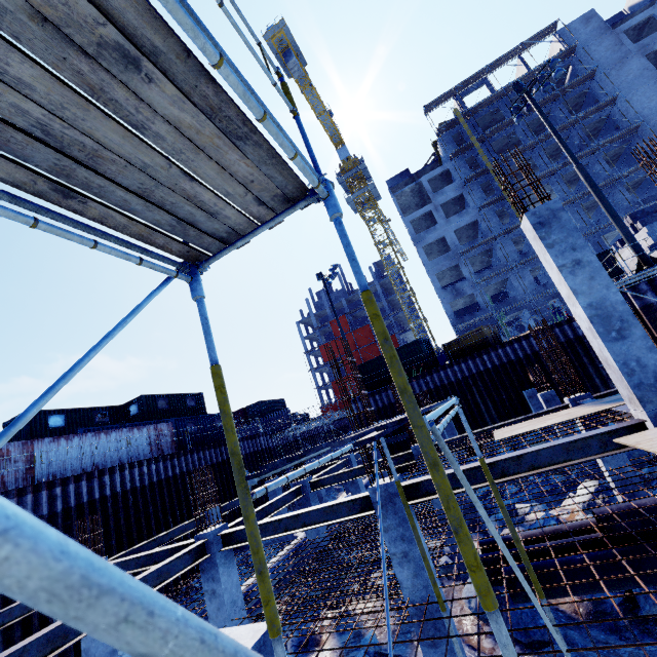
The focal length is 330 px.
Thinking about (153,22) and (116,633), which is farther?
(153,22)

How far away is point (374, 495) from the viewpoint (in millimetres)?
6820

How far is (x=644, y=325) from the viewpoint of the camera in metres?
13.4

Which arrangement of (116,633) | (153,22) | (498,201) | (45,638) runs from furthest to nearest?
1. (498,201)
2. (45,638)
3. (153,22)
4. (116,633)

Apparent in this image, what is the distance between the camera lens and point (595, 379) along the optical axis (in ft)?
64.0

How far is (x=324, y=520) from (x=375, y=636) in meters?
4.65

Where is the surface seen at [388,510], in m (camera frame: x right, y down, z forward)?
(1.22, 3.69, 6.66)

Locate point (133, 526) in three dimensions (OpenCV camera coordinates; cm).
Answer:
(-937, 952, 1583)

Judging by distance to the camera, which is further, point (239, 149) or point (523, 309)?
point (523, 309)

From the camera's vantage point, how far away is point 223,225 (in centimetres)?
279

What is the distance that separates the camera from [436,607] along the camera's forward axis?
6.07 m

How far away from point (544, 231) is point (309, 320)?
7073 cm

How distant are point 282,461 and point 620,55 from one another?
55.1m

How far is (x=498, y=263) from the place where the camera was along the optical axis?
40719 mm

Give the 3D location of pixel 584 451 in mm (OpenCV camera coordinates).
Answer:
(4486, 2149, 5754)

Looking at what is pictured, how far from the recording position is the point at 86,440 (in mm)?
17828

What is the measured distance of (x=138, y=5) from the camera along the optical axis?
4.58 feet

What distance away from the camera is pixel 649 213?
16.4 meters

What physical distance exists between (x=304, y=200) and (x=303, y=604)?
15282 millimetres

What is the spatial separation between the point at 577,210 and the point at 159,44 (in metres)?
44.3

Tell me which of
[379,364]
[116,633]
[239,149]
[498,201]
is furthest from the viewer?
[498,201]

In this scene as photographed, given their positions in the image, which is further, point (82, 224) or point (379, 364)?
point (379, 364)

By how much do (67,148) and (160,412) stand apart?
27358 mm
